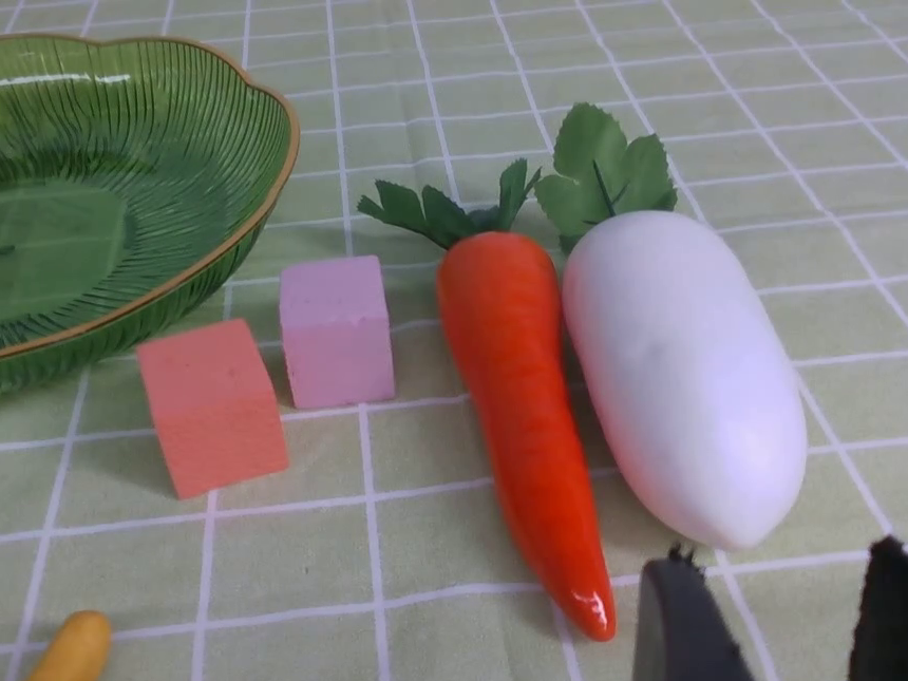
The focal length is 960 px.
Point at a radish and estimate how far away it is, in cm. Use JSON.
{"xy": [682, 370], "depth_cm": 27.5}
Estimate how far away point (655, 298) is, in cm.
29.2
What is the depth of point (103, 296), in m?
0.39
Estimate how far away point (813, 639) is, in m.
0.27
